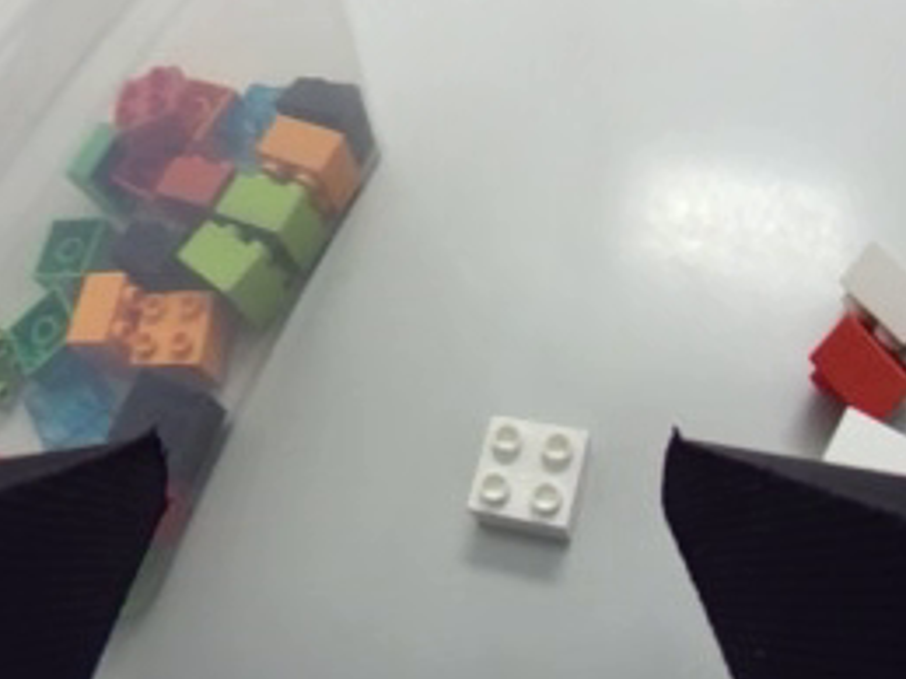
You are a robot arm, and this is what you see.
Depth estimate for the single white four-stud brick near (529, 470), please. 9.2 inches
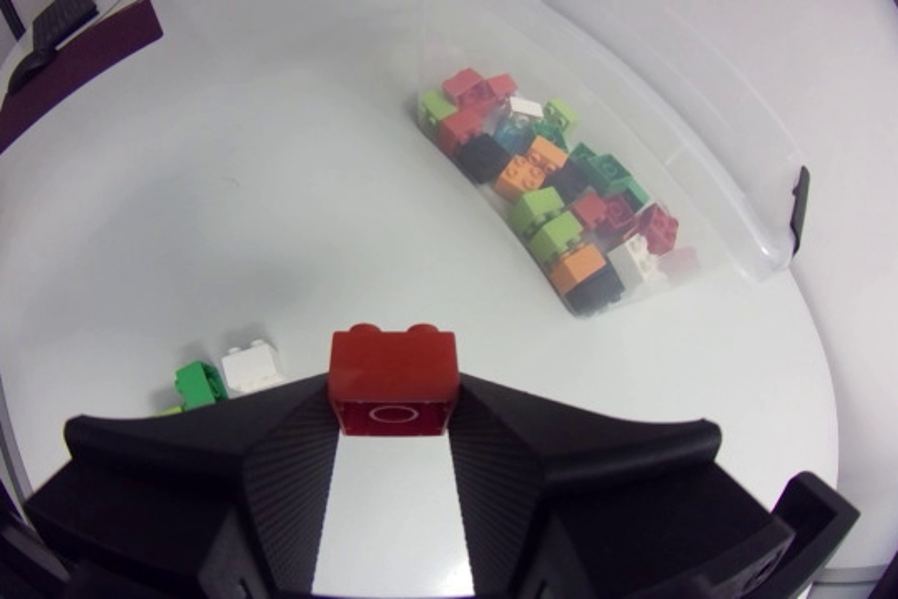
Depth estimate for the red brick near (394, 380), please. 3.5 inches
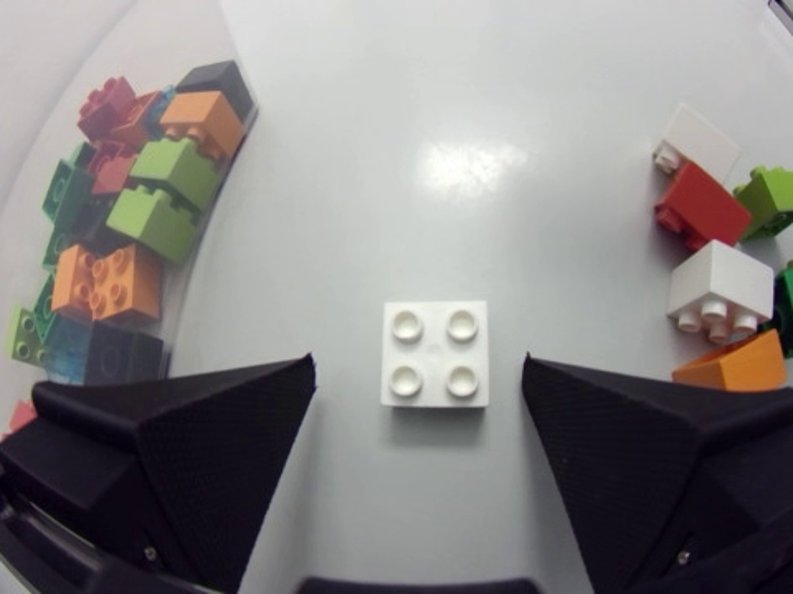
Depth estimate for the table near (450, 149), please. 6.0 inches
